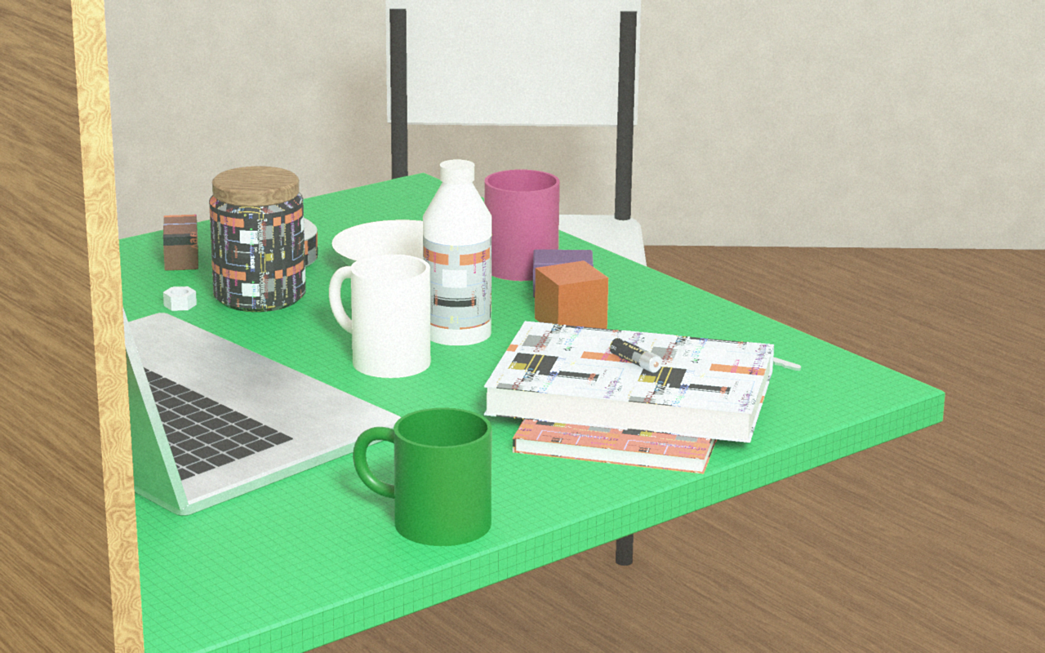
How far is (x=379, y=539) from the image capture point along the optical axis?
5.131 ft

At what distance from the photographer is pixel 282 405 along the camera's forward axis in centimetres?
175.6

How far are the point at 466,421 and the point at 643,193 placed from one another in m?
3.35

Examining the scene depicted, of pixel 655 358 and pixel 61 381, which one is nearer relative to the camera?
pixel 61 381

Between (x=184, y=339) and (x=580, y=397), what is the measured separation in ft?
1.25

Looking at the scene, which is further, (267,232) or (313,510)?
(267,232)

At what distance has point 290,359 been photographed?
1.88 meters

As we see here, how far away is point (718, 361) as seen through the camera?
1784 millimetres

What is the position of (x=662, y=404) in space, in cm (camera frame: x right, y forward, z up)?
(11.0, 170.1, -6.1)

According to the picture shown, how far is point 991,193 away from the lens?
16.083 feet

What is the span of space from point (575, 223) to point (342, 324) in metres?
1.81

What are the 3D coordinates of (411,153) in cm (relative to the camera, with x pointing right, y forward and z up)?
(-25.1, 487.3, 38.9)

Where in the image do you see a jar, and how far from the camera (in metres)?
(257,238), 1.949 metres

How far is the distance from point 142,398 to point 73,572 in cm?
18.4

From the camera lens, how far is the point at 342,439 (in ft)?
5.56

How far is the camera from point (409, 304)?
5.979 ft

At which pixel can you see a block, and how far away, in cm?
(571, 295), 192.4 cm

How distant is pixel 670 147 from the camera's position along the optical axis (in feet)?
15.96

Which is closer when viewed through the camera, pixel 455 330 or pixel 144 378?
pixel 144 378
